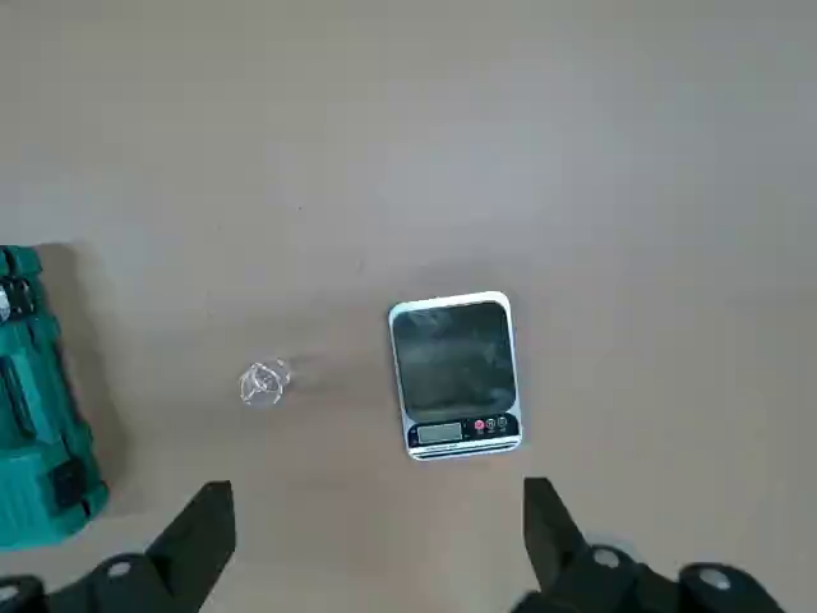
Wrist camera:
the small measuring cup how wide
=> About 6.1cm.
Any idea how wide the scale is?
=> About 14.3cm.
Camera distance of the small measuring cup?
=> About 62.2cm.
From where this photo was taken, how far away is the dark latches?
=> About 57.7cm.
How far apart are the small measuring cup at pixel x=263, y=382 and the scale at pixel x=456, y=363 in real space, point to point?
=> About 24.3cm.
